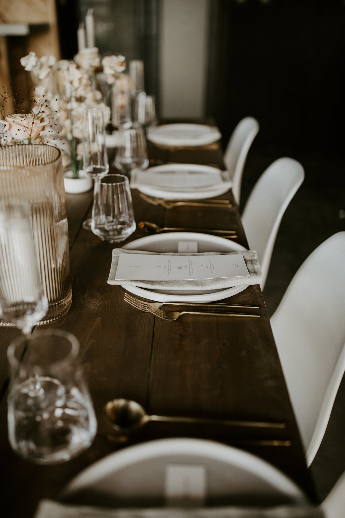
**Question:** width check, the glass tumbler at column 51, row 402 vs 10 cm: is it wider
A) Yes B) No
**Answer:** B

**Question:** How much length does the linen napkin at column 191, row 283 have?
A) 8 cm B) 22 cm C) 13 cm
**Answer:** B

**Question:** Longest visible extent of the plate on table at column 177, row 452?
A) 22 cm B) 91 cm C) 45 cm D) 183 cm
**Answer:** A

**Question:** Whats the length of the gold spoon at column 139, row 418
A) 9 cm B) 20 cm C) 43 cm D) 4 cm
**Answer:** B

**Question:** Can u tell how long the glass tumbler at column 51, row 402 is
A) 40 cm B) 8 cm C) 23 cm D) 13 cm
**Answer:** D

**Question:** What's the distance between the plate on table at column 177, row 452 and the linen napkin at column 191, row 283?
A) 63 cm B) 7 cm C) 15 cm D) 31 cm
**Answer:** D

